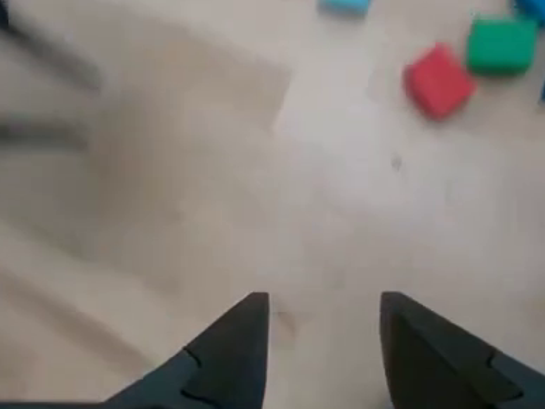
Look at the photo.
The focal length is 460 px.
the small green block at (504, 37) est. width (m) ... 0.039
